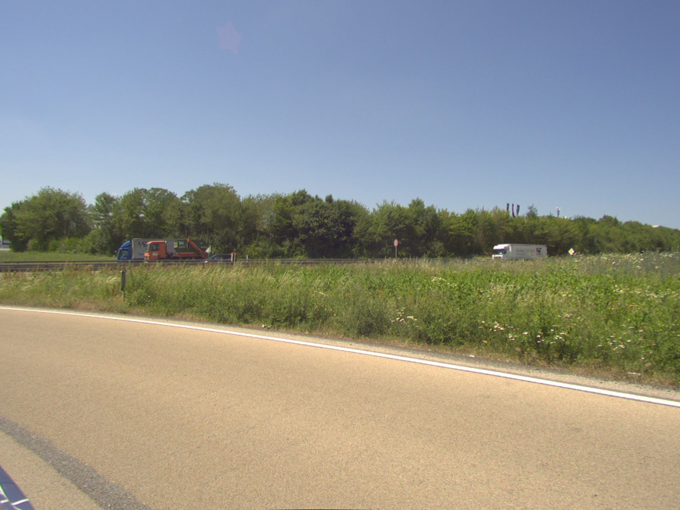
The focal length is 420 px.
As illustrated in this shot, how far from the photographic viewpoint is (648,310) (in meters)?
6.45

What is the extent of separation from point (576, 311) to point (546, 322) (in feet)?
1.29

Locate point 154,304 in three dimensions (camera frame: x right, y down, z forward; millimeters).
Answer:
(-4713, 1231, 10564)

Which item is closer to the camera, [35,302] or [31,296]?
[35,302]

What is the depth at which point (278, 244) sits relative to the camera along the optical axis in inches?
3109

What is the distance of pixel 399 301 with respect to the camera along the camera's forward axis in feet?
26.6

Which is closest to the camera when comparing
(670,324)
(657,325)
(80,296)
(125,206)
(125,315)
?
(670,324)

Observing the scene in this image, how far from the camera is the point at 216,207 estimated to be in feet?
251

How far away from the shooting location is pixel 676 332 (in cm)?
490

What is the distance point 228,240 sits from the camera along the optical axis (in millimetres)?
77653

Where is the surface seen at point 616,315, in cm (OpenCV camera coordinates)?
(476, 102, 754)

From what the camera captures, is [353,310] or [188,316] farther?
[188,316]

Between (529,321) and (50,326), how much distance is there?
29.1 ft

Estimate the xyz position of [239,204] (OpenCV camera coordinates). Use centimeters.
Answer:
(-1902, -920, 7893)

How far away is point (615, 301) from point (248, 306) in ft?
22.4

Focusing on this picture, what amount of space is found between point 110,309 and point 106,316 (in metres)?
0.83

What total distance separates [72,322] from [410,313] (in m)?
7.04

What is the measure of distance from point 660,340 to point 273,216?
75.8 m

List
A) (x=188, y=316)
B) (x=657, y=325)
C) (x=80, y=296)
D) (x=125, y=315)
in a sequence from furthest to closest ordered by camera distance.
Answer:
(x=80, y=296) > (x=125, y=315) > (x=188, y=316) > (x=657, y=325)

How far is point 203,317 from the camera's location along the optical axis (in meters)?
8.87

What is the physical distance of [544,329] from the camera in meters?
5.52

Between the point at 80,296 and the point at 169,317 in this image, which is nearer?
the point at 169,317

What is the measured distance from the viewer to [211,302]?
29.6ft
